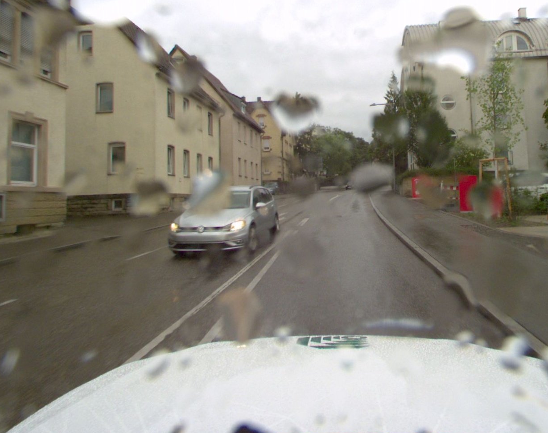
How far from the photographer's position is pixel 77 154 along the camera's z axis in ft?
74.8

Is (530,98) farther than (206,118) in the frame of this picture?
Yes

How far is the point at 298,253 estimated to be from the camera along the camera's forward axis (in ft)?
30.2

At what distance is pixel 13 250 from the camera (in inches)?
460

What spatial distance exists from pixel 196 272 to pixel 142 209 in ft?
45.5

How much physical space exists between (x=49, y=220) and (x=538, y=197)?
17.3 metres

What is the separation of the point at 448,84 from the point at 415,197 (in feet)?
38.6

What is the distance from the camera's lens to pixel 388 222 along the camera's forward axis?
13228 millimetres

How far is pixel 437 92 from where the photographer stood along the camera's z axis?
33140 mm

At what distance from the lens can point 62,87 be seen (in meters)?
15.3

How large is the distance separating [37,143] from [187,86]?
11750 mm

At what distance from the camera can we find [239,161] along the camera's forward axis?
37533 millimetres

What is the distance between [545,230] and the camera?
9479 millimetres

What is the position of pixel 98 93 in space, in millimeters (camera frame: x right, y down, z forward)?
(-8720, -6239, 22697)

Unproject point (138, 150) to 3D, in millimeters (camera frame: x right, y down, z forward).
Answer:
(-6530, -3330, 22202)

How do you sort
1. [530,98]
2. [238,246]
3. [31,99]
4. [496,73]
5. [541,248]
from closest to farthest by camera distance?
[541,248], [238,246], [496,73], [31,99], [530,98]

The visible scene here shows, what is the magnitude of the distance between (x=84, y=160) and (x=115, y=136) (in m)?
2.14

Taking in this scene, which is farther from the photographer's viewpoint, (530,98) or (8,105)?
(530,98)

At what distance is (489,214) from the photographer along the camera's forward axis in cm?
1327

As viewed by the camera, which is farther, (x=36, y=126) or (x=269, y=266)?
(x=36, y=126)

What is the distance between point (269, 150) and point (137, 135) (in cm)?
3599

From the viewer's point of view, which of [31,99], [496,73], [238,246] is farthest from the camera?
[31,99]

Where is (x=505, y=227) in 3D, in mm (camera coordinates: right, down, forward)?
(6151, 299, 10827)
